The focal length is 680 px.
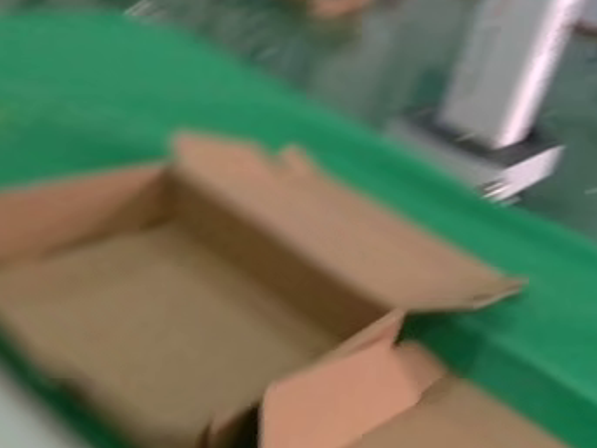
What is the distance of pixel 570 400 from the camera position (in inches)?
18.64

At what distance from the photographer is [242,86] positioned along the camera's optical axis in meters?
0.95

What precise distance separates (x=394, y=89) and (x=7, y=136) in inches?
133.25

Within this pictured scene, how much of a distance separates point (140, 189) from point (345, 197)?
0.787ft

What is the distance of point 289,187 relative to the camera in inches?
27.82

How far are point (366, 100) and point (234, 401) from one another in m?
3.33

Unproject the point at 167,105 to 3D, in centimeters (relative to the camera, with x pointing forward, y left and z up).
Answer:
(83.1, 15.3, 14.0)

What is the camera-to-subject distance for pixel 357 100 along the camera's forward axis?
3616 mm

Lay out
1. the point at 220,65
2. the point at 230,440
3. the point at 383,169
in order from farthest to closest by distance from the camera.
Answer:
the point at 220,65, the point at 383,169, the point at 230,440

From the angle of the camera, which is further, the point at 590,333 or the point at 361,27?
the point at 361,27

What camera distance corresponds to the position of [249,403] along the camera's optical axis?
0.35 meters

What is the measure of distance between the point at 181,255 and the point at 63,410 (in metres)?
0.18

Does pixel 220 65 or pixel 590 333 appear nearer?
pixel 590 333

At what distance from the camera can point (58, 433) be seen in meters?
0.39

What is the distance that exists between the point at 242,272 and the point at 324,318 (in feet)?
0.27

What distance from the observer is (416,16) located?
5559 mm

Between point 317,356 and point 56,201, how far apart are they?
0.716 ft

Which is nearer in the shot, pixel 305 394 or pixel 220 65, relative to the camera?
pixel 305 394

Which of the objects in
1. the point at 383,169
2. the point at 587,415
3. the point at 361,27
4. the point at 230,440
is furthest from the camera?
the point at 361,27

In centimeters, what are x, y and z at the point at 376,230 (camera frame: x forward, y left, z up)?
(67.2, -7.8, -0.7)

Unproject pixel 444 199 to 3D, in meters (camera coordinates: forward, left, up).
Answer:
(0.775, -0.168, 0.028)

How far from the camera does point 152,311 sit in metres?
0.49

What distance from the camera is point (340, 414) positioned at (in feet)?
1.28
